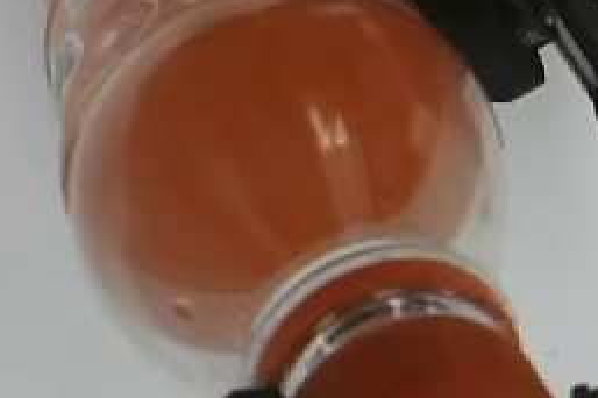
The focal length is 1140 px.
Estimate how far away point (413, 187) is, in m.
0.14
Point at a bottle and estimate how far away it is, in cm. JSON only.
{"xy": [280, 161], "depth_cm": 13.8}
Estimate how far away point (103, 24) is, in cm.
16.7
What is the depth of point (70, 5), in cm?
18.9
